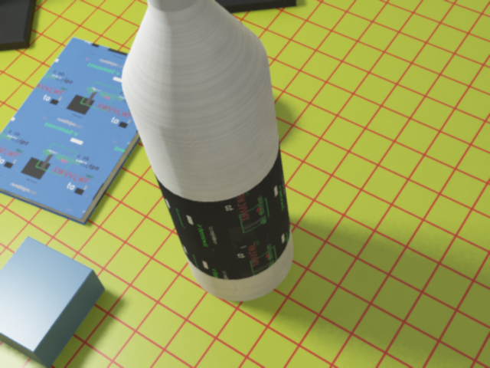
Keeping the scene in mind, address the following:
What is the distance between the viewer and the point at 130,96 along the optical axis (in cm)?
45.3

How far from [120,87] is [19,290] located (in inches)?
9.16

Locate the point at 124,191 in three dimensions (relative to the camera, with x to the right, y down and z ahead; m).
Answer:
(-0.109, 0.007, 0.706)

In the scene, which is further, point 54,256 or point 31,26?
point 31,26

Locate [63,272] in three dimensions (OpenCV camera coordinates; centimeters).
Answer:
(-14.4, 7.0, 62.5)

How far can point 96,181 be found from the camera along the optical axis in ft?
2.30

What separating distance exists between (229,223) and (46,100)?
1.023 ft

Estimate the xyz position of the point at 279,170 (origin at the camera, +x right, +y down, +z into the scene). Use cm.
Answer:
(2.4, -0.9, 53.6)

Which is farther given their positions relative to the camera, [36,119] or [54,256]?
[36,119]

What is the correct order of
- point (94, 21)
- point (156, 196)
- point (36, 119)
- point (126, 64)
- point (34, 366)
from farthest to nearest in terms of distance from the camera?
point (94, 21) > point (36, 119) > point (156, 196) > point (34, 366) > point (126, 64)

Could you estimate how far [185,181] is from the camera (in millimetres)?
489

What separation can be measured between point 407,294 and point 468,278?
5.0cm

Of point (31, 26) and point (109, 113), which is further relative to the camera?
point (31, 26)

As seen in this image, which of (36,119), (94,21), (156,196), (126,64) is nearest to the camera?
(126,64)

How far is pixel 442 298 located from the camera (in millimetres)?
616

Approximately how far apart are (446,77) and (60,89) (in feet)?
1.21

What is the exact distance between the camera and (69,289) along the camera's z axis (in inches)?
24.26

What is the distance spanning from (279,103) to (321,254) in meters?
0.16

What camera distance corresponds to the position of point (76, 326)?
0.64 metres

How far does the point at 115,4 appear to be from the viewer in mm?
838

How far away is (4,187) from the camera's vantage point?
0.71 metres

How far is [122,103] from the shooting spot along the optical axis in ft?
2.45

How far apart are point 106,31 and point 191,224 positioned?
1.151 ft
